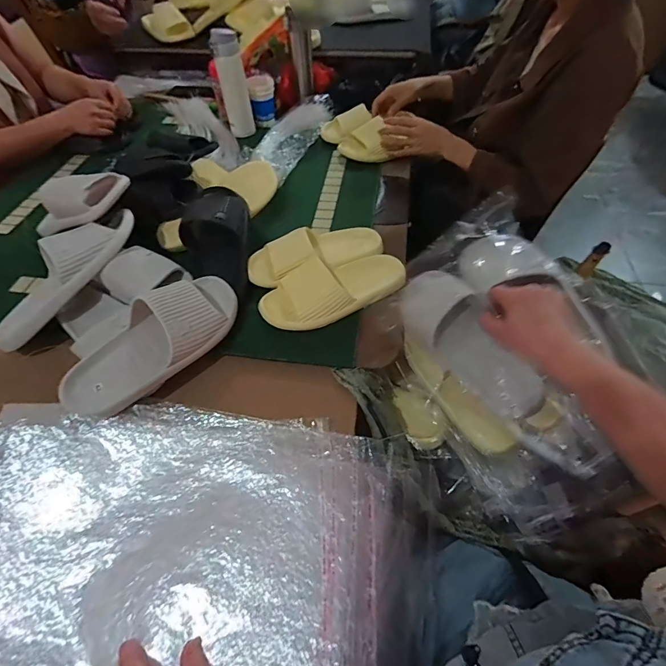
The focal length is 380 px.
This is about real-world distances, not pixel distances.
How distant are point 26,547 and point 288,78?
3.896 feet

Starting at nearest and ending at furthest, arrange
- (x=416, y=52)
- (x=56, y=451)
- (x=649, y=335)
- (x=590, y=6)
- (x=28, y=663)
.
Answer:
(x=28, y=663), (x=56, y=451), (x=590, y=6), (x=649, y=335), (x=416, y=52)

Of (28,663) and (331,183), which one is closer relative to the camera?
(28,663)

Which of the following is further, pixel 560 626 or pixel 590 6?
pixel 590 6

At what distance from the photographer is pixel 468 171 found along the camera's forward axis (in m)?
0.836

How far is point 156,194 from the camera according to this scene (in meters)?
0.710

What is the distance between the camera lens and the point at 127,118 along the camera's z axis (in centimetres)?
103.8

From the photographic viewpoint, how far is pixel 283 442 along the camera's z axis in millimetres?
496

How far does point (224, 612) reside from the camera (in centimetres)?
39.8

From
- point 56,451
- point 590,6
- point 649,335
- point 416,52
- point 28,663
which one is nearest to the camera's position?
point 28,663

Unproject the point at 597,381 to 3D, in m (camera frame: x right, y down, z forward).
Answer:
(0.283, 0.052, 0.409)

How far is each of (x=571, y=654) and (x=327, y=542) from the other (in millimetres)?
256

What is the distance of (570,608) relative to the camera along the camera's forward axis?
1.355 feet

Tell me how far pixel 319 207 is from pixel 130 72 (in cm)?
90.9

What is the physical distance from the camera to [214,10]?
113.6 centimetres

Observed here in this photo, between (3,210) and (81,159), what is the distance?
24.2 cm

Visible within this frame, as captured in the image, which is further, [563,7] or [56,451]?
[563,7]

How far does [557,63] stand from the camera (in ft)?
2.198

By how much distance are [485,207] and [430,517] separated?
1.482 feet

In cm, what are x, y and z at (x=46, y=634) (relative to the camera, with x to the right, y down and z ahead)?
(-29.0, 30.5, 38.9)

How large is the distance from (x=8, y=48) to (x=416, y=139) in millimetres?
1080

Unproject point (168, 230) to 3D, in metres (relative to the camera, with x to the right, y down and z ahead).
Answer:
(-0.319, -0.200, 0.736)

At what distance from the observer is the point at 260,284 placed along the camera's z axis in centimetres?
66.2
